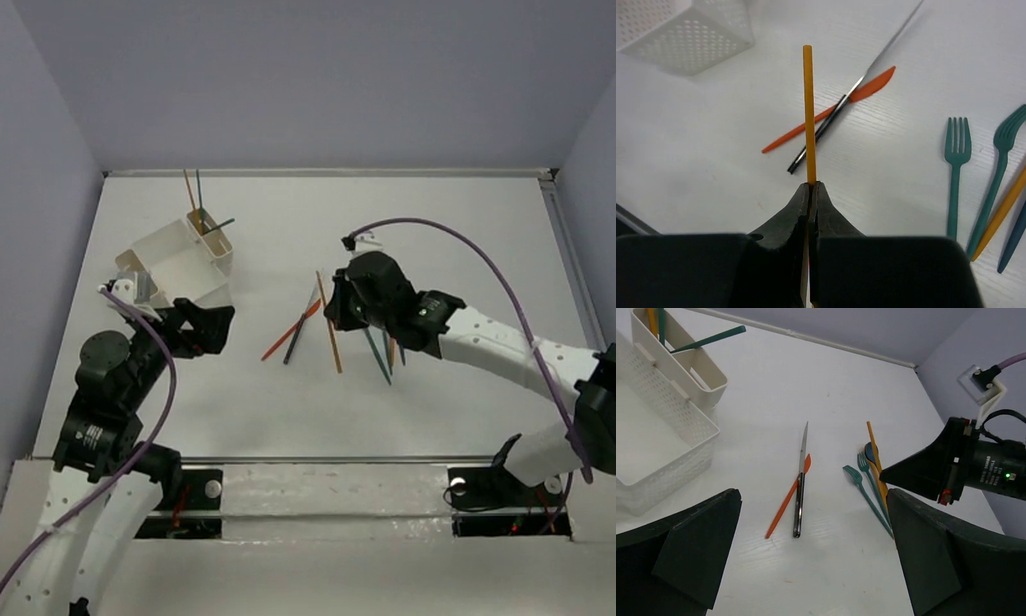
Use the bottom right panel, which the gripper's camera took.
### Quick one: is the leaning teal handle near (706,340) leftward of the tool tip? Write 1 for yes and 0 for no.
1

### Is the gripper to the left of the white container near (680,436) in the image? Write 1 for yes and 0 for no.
0

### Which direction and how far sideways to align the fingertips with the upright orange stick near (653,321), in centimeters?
left: 19.6

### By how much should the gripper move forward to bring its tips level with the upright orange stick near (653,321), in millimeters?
241

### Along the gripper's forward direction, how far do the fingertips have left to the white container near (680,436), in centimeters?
19.7

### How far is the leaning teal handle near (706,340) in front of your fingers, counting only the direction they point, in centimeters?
22.5

